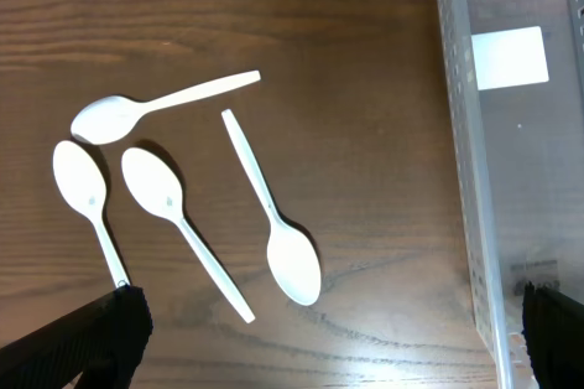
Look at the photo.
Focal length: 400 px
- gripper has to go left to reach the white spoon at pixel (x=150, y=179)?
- Yes
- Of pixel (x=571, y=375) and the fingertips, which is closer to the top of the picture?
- The fingertips
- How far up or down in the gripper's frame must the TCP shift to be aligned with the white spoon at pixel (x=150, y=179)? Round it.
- Down by 3 in
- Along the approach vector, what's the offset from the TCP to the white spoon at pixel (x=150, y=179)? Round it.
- About 8 in
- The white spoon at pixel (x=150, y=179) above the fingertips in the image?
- Yes
